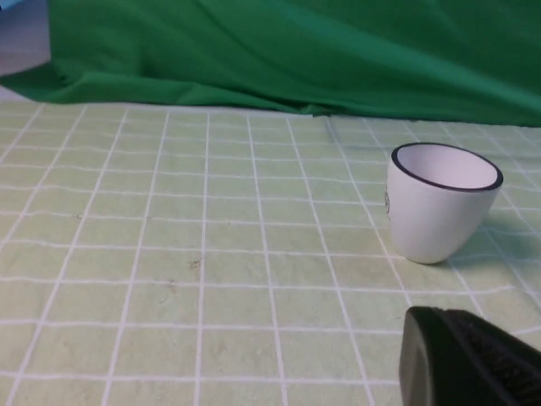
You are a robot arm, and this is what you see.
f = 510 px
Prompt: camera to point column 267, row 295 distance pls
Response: 344 mm.

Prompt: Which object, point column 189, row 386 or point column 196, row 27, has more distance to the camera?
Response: The more distant is point column 196, row 27.

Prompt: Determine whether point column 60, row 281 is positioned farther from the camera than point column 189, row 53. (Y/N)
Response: N

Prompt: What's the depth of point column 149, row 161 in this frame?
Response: The camera is 488 mm from point column 149, row 161.

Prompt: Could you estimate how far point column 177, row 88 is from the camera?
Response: It's about 610 mm away.

